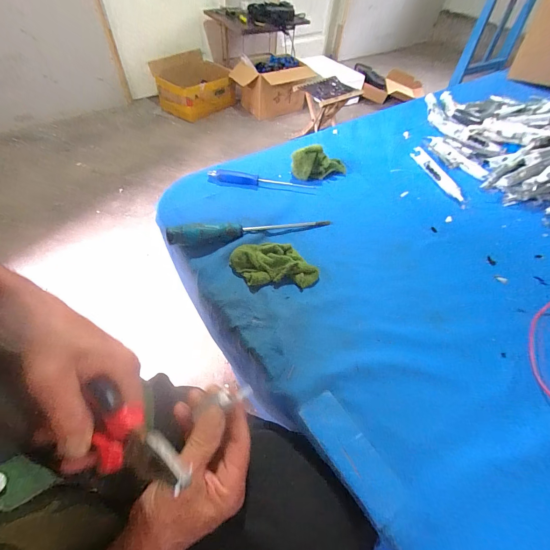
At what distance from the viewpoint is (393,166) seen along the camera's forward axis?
60.2 centimetres

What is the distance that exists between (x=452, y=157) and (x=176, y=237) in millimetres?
584

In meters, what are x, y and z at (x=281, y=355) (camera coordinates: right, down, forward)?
(0.008, 0.092, 0.333)

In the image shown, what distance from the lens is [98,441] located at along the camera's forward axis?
0.724ft

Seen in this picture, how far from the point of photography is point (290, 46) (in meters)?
2.235

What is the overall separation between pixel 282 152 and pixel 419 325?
0.402 meters

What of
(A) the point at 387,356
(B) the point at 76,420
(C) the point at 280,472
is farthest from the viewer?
(A) the point at 387,356

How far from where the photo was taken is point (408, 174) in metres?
0.584

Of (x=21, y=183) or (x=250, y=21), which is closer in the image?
(x=21, y=183)

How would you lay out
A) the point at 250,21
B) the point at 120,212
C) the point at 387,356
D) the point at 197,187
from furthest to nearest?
the point at 250,21
the point at 120,212
the point at 197,187
the point at 387,356

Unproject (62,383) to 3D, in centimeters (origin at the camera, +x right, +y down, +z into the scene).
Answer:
(-16.3, 8.3, 22.2)

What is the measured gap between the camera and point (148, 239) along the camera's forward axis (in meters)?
1.408

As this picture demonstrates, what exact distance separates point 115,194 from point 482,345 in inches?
61.70

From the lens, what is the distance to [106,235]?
4.412ft

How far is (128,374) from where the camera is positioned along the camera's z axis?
245 mm

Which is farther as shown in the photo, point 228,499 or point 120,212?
point 120,212

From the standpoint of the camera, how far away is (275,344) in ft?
1.116

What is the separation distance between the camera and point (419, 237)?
0.468 metres

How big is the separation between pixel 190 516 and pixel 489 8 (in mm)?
1756

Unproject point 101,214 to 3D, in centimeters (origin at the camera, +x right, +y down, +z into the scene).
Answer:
(-80.7, -28.3, 134.0)

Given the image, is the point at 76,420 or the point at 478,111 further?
the point at 478,111

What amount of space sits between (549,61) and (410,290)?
119.3cm

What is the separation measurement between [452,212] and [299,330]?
0.371 meters
